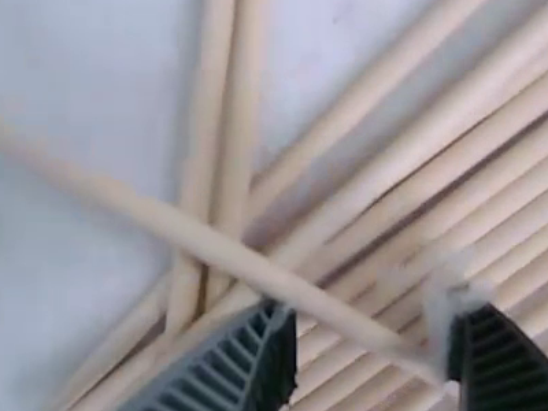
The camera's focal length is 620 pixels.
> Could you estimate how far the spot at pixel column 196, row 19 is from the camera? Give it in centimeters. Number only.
11
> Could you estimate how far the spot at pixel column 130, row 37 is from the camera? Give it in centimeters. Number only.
12
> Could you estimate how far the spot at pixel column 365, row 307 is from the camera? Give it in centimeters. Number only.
13
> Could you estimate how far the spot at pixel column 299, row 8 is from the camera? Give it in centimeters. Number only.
11
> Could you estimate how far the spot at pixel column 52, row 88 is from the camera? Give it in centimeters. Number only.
12
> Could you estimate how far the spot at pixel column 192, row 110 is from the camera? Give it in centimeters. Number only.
12
